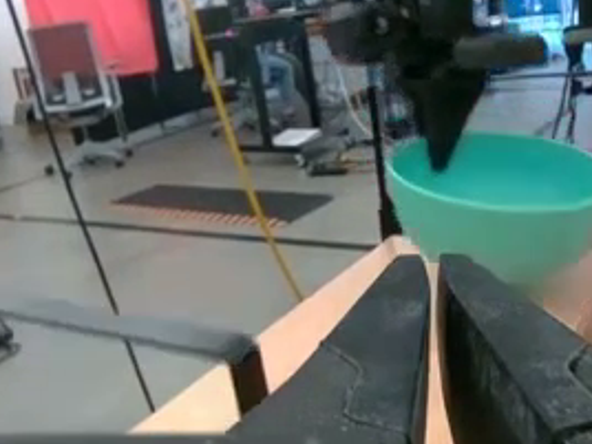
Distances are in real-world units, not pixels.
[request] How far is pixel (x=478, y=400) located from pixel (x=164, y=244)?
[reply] 337.0cm
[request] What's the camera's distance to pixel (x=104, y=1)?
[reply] 504.8cm
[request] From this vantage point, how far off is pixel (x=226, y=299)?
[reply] 267.3cm
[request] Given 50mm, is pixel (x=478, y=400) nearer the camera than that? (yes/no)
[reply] no
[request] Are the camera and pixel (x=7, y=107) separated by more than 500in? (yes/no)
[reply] no
